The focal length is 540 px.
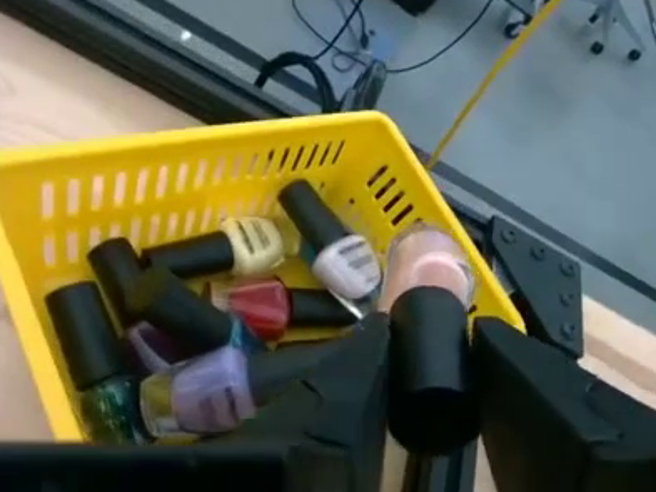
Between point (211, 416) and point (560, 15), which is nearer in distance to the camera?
point (211, 416)

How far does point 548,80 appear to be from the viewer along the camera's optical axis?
241.4 cm

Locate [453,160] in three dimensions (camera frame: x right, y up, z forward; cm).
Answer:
(42.5, 28.7, 178.9)

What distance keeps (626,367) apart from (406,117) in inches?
62.74

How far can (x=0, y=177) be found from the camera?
0.15 m

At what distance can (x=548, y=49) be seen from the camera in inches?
102.24

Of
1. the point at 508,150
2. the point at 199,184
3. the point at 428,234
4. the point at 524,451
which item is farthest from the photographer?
the point at 508,150

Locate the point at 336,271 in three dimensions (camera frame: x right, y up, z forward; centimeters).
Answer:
(0.4, -1.0, 21.2)

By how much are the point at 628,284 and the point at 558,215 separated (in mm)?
349

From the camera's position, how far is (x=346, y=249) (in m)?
0.21

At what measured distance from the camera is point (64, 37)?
0.825 ft

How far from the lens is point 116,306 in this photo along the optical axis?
18.5cm

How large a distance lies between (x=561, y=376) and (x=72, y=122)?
8.86 inches

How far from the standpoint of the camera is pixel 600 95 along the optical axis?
258.0 cm

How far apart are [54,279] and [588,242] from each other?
197.2cm

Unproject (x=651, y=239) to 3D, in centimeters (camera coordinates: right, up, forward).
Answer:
(131.7, 2.7, 207.4)

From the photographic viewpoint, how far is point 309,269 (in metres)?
0.23

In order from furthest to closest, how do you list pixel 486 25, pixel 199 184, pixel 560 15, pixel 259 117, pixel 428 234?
pixel 560 15 → pixel 486 25 → pixel 259 117 → pixel 199 184 → pixel 428 234

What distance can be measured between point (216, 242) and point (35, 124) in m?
0.09

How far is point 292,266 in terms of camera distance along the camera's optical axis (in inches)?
9.23

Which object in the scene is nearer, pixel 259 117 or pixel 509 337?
pixel 509 337

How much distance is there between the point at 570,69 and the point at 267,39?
1.67 m

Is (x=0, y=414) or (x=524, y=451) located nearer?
(x=524, y=451)
